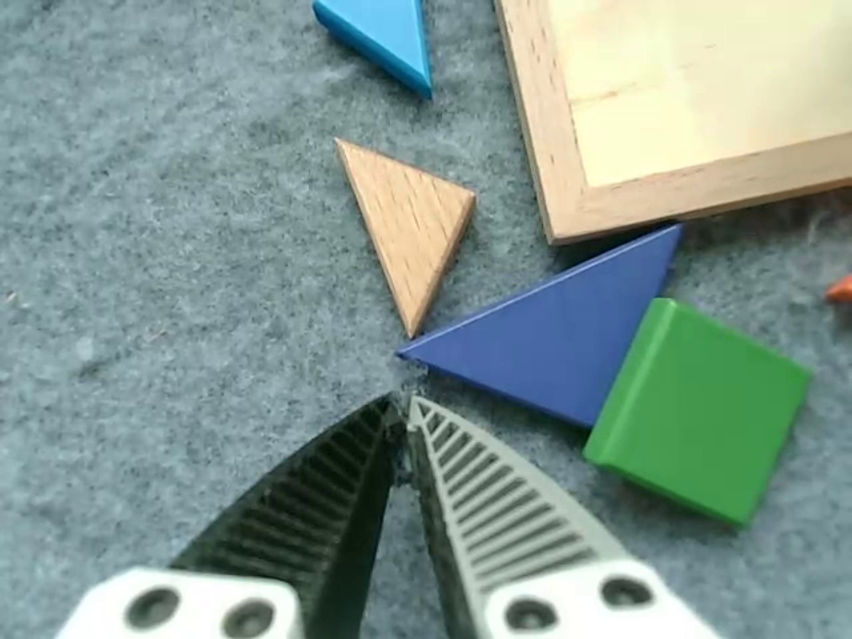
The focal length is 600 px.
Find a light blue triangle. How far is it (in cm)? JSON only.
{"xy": [380, 33], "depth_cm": 13.6}
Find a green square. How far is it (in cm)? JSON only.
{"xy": [695, 408], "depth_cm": 11.8}
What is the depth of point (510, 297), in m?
0.13
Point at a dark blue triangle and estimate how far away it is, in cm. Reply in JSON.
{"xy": [559, 333], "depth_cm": 12.6}
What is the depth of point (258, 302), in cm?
14.2
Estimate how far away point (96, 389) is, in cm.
14.3
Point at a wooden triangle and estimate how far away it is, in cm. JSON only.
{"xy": [409, 225], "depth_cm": 13.2}
